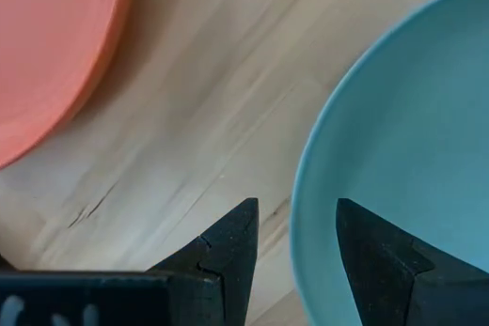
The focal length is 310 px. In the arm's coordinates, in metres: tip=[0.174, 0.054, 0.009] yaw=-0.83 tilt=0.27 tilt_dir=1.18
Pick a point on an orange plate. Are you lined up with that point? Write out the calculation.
Orange plate: pixel (47, 29)
Spot straight below the gripper: (303, 202)
Gap right in the picture ≈ -0.113 m
Gap up in the picture ≈ 0.074 m
Picture right, in the arm's axes = (cos(yaw), sin(yaw)) = (cos(-0.83), sin(-0.83)) = (0.675, -0.738)
Picture up, in the arm's axes = (-sin(yaw), cos(yaw)) = (0.738, 0.675)
Move = gap right × picture right + gap up × picture up = -0.113 × (0.675, -0.738) + 0.074 × (0.738, 0.675) = (-0.022, 0.133) m
Target = tip + move = (0.174, 0.054) + (-0.022, 0.133) = (0.152, 0.187) m
Length of the move = √((-0.022)² + 0.133²) = 0.135 m
Lined up (within 0.02 m)? 0.135 ≥ 0.02, so no
